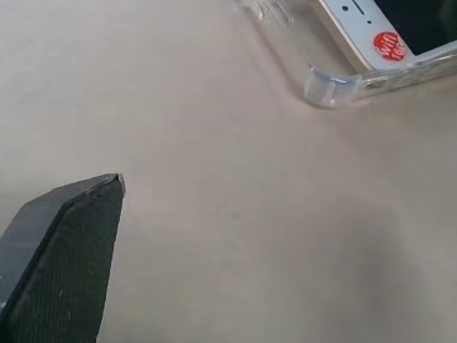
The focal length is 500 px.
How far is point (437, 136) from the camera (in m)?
0.14
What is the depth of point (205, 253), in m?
0.12
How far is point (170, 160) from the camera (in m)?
0.13
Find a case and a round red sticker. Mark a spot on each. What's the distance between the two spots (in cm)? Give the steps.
Case: at (272, 1), depth: about 16.8 cm
Round red sticker: at (390, 46), depth: about 14.8 cm
Gap across the image: about 4.0 cm
Depth gap = 16.8 - 14.8 = 2.0 cm
Straight-line distance = sqrt(gap across the image^2 + depth gap^2) = sqrt(4.0^2 + 2.0^2) = 4.5 cm
